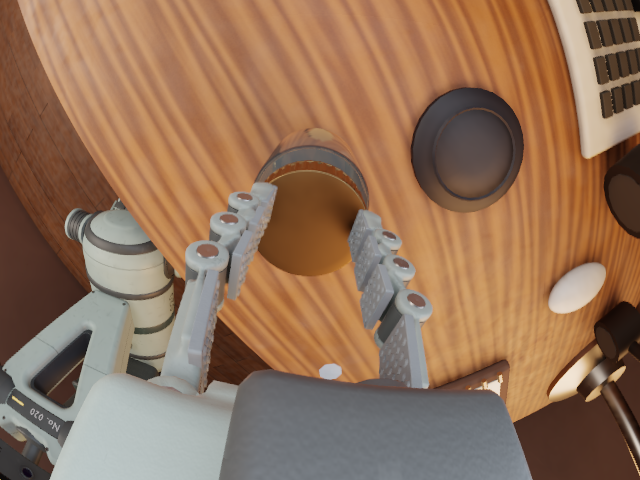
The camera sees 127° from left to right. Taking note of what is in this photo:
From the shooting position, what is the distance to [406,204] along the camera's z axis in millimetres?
304

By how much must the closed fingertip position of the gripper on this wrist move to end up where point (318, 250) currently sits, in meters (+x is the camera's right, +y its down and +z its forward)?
(0.003, 0.012, 0.030)

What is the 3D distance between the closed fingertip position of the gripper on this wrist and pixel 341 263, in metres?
0.044

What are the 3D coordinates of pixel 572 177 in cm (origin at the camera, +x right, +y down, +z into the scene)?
(34.1, -8.4, 27.6)

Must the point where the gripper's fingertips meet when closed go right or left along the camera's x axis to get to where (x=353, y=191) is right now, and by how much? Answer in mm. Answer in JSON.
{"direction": "right", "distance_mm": 23}

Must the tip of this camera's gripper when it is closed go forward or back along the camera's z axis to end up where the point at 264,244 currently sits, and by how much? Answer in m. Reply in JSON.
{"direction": "forward", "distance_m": 0.028}

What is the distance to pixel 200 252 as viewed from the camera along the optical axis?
8.7cm

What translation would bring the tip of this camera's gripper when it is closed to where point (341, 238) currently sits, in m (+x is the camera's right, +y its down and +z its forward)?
(0.017, 0.005, 0.026)

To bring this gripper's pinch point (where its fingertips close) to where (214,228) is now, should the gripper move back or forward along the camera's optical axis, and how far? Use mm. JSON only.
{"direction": "back", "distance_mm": 44}

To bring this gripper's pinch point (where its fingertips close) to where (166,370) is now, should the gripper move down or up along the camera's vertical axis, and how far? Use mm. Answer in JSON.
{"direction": "down", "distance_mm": 37}

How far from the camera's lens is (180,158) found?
276 mm

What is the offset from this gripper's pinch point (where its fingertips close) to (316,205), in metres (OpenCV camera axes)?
(0.002, -0.014, 0.015)

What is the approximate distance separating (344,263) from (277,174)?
0.071 m

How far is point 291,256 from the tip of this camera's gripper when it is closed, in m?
0.039

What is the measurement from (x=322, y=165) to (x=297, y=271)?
0.231 ft

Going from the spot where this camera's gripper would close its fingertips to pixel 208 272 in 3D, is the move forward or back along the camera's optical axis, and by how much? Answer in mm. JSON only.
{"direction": "back", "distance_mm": 67}

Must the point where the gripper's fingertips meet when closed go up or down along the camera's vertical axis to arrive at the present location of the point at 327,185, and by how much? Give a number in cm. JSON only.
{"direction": "up", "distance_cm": 2.5}

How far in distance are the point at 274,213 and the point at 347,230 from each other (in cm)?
4.5

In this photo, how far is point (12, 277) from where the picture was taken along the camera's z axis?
35.69 inches

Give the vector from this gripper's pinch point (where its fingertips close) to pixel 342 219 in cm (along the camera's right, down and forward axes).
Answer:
(1.7, -0.7, 1.9)
